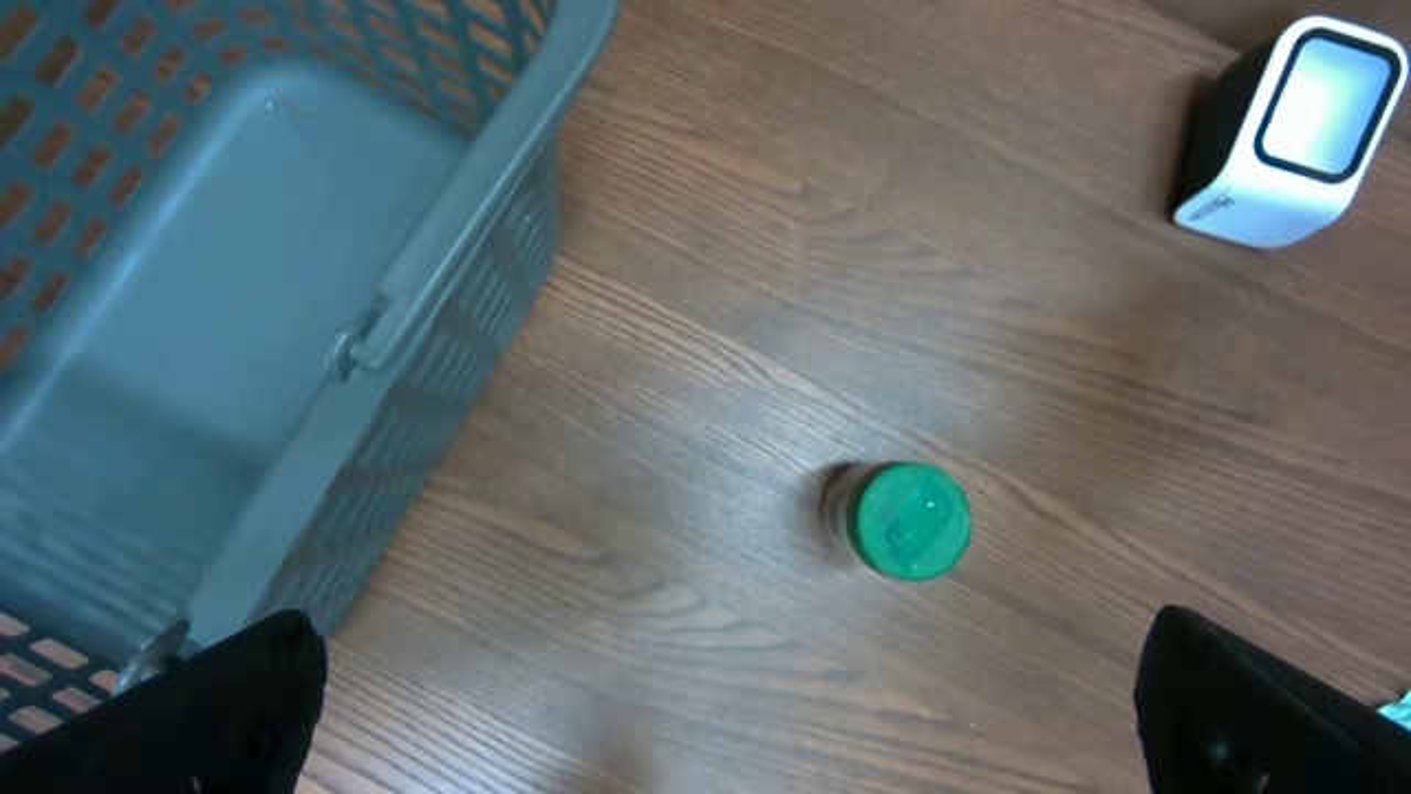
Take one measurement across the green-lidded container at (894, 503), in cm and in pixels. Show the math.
Physical size ≈ 6.4 cm
Opposite edges: (897, 462), (897, 578)
Apparent size = 578 - 462 = 116 px
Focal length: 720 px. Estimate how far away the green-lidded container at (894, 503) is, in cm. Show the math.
Depth = focal length × physical size / apparent size = 720 × 6.4 / 116 = 39.7 cm
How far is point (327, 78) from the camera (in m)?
0.468
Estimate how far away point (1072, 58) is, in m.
0.526
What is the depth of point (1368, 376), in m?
0.519
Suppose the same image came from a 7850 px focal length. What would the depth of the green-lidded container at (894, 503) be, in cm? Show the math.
Depth = focal length × physical size / apparent size = 7850 × 6.4 / 116 = 433.1 cm
